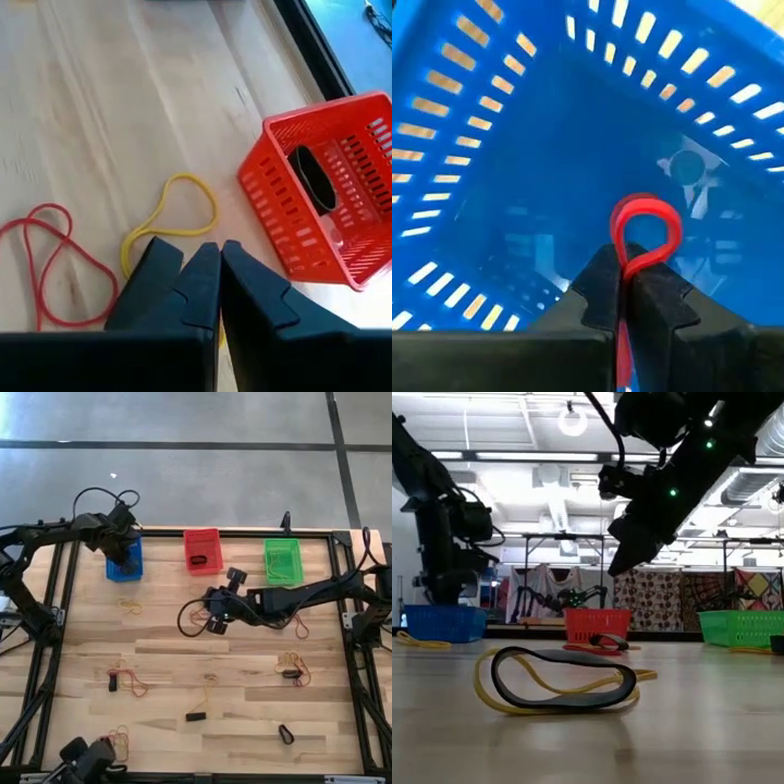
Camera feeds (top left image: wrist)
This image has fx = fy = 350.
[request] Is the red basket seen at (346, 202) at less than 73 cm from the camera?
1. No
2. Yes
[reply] 2.
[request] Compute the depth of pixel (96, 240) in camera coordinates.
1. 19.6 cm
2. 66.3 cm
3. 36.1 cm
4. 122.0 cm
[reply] 1.
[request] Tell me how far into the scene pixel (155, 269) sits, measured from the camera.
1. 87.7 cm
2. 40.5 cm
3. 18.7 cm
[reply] 3.
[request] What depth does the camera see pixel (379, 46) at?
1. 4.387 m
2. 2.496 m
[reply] 2.
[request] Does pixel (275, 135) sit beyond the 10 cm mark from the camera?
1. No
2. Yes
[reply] 2.
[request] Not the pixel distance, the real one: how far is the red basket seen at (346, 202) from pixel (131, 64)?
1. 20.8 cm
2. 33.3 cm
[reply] 1.
